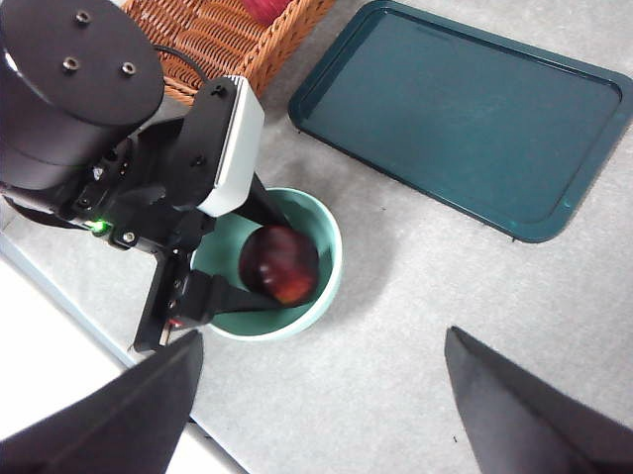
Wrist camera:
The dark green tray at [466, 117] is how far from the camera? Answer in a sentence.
The depth is 15.1 inches.
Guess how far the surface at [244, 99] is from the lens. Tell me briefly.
About 9.0 inches.
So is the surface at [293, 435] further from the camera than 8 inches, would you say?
yes
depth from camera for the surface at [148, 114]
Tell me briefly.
Maybe 7.2 inches.
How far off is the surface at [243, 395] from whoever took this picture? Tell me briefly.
Depth: 13.8 inches.
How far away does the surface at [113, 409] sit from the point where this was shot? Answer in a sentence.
The surface at [113, 409] sits about 3.2 inches away.
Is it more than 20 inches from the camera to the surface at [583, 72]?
no
